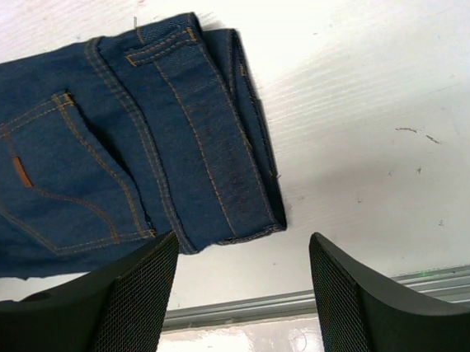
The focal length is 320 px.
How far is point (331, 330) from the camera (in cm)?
10.8
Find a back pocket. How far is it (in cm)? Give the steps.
Position in the image: (60, 189)
Edges: (10, 120), (102, 245)
Size in the image = sqrt((102 - 10)^2 + (245 - 120)^2) = 155 px
True size ≈ 14.0 cm
Depth = focal length * true size / size in the image = 320 * 14.0 / 155 = 28.9 cm
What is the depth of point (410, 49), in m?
0.22
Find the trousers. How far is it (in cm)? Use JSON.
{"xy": [129, 136], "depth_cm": 27.6}
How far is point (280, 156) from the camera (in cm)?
27.5
